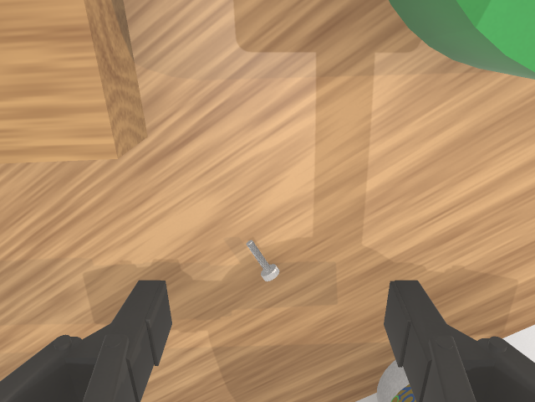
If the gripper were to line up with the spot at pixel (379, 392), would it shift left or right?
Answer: right
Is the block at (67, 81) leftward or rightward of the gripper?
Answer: left
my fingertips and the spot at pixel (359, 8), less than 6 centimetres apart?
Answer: no
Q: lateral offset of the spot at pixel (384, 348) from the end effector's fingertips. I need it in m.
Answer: 0.048 metres to the right
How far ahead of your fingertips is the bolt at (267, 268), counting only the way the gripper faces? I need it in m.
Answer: 0.011 metres
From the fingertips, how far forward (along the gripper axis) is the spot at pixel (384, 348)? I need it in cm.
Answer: 1.2 centimetres
